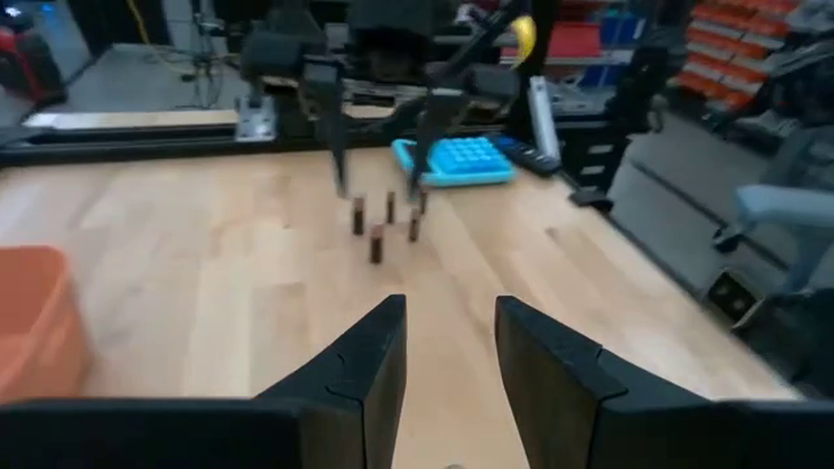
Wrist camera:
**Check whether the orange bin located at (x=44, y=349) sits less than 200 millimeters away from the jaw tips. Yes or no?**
no

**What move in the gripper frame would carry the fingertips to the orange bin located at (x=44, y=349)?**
left 235 millimeters, down 92 millimeters and forward 114 millimeters

